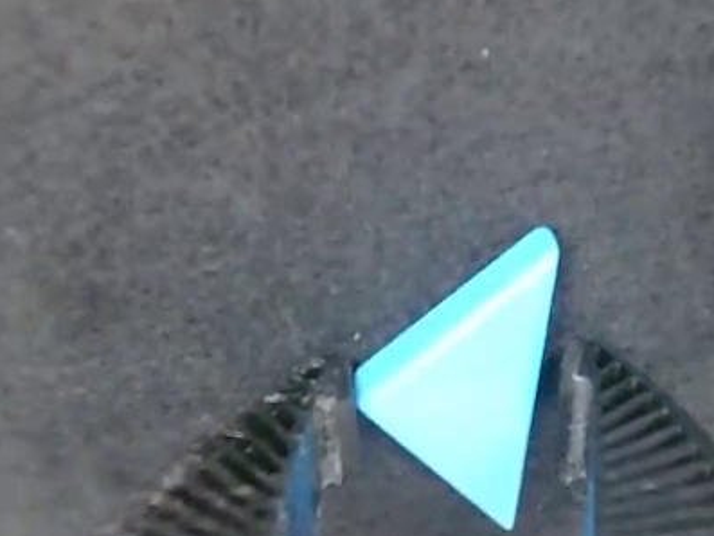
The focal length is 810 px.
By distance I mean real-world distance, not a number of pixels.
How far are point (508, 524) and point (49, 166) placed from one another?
89 mm

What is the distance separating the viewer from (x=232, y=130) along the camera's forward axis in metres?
0.11

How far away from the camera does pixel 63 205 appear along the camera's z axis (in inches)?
4.30

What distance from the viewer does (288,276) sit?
0.12 metres

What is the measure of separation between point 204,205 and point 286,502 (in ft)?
0.13

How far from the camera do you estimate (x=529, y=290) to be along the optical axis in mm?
115

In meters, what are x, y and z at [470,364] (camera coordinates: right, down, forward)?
(0.017, 0.014, 0.120)

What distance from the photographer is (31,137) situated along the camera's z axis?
0.343ft

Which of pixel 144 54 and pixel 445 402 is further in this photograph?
pixel 445 402

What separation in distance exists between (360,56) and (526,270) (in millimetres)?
38

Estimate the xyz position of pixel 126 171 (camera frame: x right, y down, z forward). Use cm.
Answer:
(-2.9, -1.2, 10.7)

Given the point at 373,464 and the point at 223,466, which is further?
the point at 373,464

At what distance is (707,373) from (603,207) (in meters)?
0.04

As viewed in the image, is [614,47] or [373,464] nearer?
[614,47]

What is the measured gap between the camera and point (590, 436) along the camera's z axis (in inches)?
4.06

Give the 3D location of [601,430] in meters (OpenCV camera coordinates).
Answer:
(0.031, 0.021, 0.102)

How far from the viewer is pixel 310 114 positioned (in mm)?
105

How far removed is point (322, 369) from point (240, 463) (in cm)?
2.4

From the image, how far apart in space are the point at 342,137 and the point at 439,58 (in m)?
0.02

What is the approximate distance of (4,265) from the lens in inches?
4.45

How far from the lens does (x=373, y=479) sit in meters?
0.13
